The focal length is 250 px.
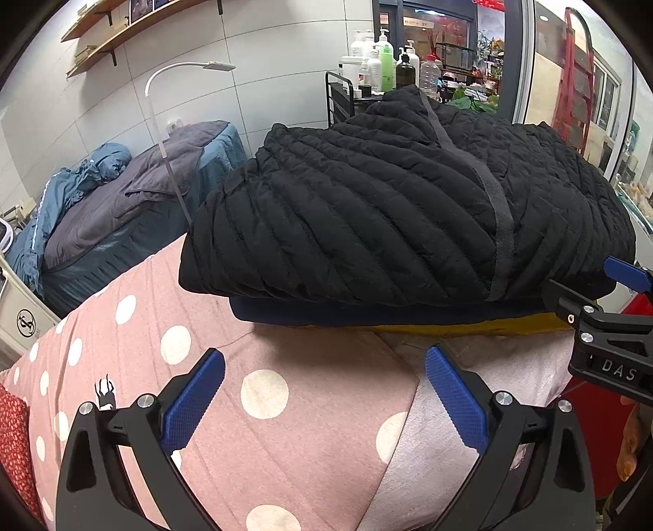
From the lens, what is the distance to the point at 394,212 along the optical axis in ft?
0.52

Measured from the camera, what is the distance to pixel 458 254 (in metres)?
0.15

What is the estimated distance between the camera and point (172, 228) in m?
0.81

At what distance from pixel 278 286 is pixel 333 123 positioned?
1.17 meters

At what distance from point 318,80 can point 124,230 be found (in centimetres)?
114.7

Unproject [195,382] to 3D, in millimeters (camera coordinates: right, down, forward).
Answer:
(-51, 42, 81)

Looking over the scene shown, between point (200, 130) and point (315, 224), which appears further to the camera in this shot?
point (200, 130)

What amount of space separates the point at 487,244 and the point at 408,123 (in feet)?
0.48

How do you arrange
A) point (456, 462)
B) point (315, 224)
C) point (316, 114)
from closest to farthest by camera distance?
point (315, 224) → point (456, 462) → point (316, 114)

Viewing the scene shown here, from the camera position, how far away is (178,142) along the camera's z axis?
755mm

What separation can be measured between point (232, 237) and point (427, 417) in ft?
0.94

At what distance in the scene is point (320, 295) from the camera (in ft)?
0.59

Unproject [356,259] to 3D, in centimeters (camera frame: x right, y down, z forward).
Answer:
(2.0, -1.1, 16.3)

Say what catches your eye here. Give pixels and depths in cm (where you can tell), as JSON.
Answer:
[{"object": "white lamp", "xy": [219, 67]}, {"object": "folded black quilted jacket", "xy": [392, 213], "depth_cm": 15.9}, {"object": "navy garment", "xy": [367, 317], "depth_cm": 25.4}, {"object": "pink polka-dot bed cover", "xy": [229, 409], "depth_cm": 29.0}]

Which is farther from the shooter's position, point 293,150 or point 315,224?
point 293,150

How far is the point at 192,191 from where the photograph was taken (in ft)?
2.48

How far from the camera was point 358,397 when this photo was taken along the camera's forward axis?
0.922ft

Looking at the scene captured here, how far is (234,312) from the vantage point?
30.5cm
